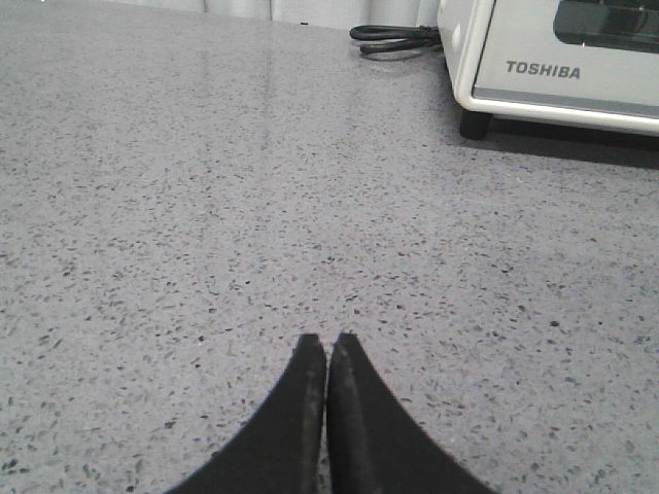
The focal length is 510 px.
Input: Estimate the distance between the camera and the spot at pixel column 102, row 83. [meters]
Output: ~0.378m
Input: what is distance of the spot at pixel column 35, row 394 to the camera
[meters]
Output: ~0.157m
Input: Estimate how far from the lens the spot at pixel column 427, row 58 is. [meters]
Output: ~0.477m
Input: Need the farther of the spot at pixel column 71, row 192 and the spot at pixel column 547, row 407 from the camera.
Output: the spot at pixel column 71, row 192
